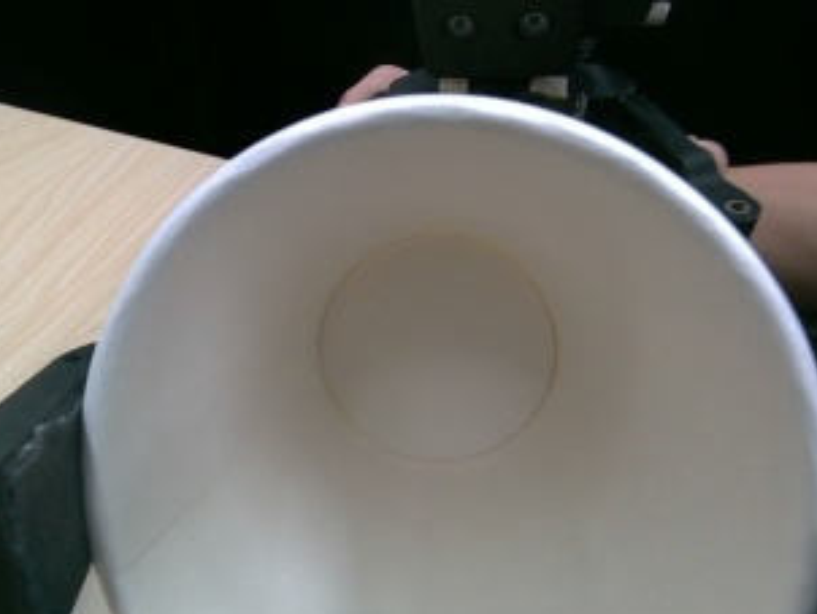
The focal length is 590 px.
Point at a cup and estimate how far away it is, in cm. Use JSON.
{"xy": [439, 336], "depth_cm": 11.5}
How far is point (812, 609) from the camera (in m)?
0.060
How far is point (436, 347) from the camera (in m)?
0.116
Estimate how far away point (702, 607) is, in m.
0.069
